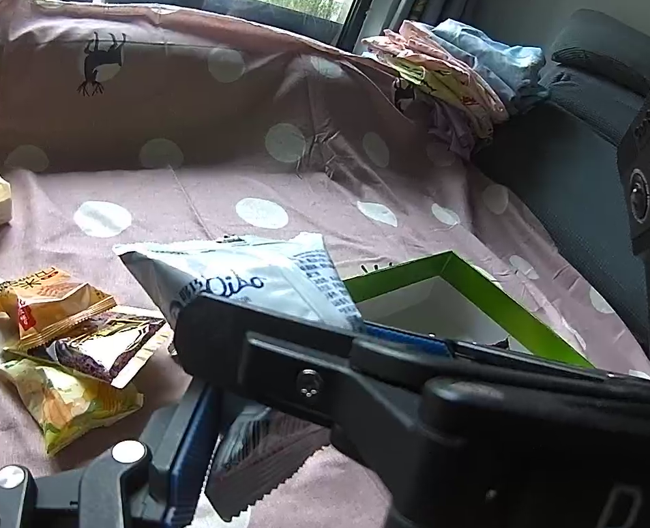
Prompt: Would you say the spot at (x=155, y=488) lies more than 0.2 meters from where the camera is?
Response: No

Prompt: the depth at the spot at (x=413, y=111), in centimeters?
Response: It's 83 centimeters away.

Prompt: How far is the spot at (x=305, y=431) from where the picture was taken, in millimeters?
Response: Estimated at 97 millimeters.

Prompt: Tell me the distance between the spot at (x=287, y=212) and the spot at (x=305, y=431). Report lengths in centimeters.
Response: They're about 46 centimeters apart.

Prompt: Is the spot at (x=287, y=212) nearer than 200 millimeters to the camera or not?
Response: No

